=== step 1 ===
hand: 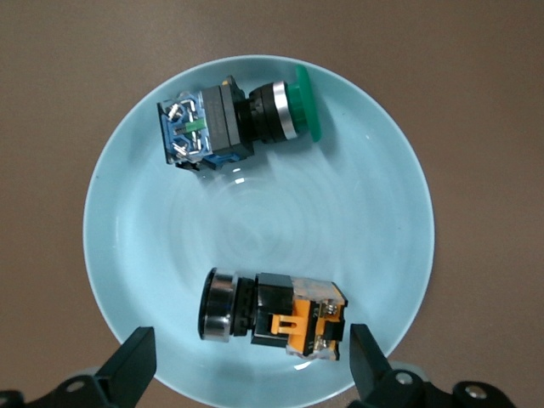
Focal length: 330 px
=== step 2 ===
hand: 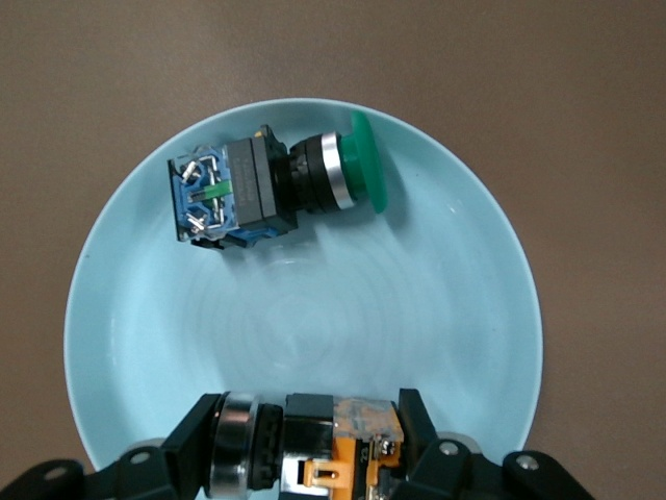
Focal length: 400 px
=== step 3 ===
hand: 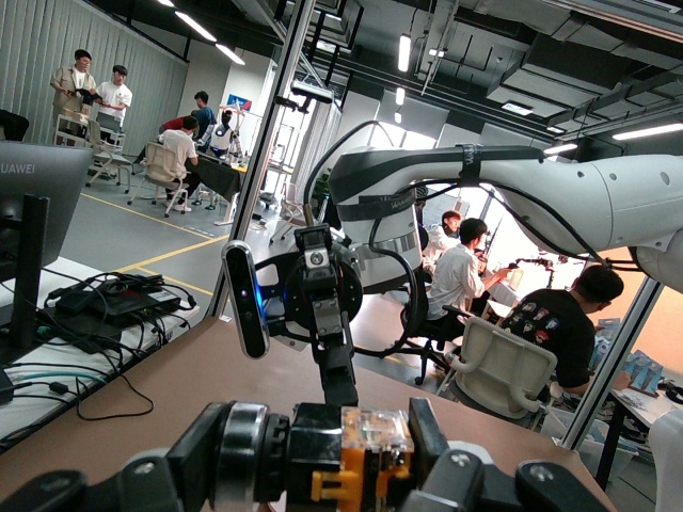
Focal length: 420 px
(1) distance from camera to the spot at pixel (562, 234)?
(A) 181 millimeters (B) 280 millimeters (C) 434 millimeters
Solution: (C)
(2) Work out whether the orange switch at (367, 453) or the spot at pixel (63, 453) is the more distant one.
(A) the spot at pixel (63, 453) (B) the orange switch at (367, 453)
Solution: (A)
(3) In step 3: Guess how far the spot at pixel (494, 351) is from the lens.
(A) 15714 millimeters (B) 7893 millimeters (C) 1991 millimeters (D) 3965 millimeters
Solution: (C)
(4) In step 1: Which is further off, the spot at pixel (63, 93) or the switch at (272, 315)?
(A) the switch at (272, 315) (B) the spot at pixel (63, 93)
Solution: (B)
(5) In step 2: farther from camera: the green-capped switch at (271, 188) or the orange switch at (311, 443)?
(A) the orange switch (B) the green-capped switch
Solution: (B)
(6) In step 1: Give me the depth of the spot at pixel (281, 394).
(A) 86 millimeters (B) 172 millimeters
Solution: (B)
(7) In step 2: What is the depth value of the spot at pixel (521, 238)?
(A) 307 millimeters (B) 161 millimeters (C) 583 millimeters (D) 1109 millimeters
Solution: (B)
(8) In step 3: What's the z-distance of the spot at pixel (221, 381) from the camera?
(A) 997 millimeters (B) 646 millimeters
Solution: (A)
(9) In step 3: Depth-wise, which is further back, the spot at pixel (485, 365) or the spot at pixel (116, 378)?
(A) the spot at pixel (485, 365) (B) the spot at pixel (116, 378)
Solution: (A)
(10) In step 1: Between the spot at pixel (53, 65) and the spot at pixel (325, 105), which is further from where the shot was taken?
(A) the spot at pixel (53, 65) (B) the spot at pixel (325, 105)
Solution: (A)
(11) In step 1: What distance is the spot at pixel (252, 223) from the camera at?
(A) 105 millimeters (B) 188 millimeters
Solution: (B)
